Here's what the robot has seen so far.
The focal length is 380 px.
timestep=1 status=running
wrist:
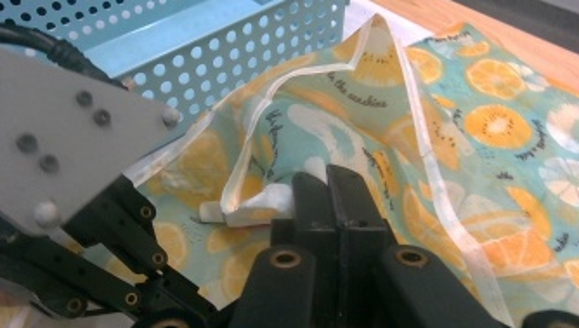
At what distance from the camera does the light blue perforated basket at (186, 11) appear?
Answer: approx. 0.457 m
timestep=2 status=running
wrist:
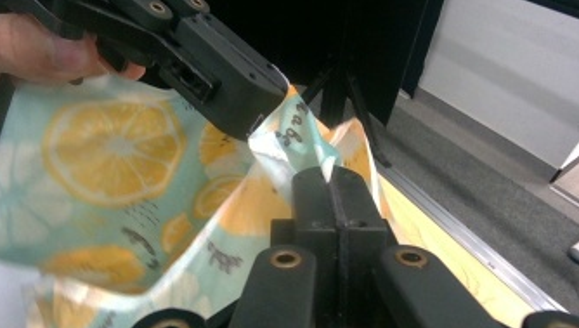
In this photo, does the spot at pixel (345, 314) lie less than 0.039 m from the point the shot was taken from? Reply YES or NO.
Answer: NO
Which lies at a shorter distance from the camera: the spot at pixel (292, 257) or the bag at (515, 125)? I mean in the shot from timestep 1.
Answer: the spot at pixel (292, 257)
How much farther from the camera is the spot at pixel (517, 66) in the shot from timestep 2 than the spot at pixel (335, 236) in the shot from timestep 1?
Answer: 1.445 m
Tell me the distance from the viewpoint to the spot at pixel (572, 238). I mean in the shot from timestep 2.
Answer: approx. 1.353 m
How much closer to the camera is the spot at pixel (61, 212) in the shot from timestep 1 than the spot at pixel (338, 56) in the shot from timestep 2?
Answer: 1.467 m
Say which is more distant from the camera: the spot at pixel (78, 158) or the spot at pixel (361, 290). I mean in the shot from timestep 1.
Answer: the spot at pixel (78, 158)
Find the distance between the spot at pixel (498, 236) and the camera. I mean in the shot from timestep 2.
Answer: approx. 1.343 m
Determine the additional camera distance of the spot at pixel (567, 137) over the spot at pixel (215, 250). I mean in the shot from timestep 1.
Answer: approx. 0.043 m
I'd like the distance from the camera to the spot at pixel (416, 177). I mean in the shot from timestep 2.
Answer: approx. 1.552 m
